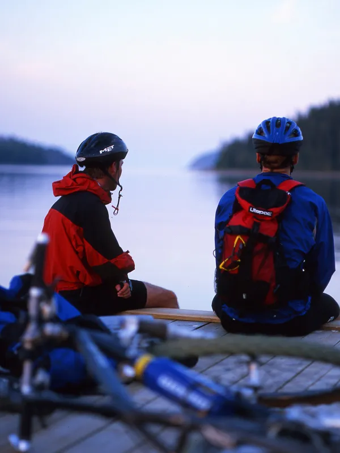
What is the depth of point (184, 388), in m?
1.83
